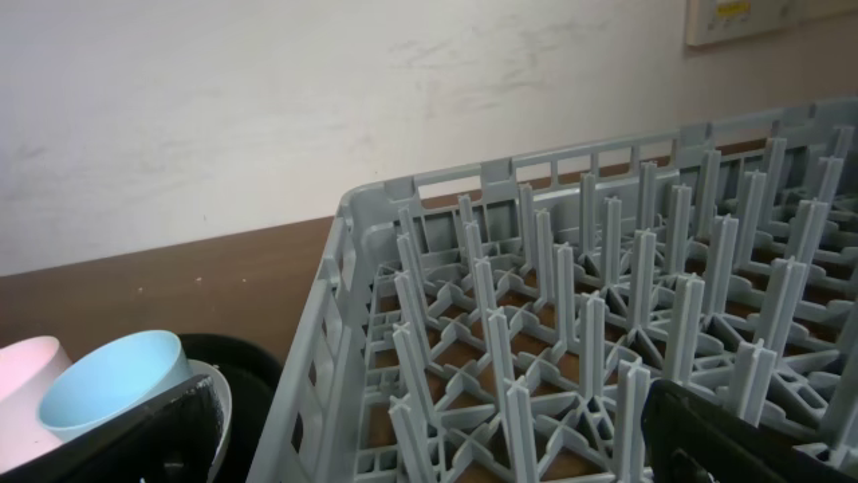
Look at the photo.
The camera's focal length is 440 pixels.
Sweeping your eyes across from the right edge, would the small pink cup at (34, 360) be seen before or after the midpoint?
after

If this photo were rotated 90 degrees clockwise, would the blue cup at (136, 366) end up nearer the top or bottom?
top

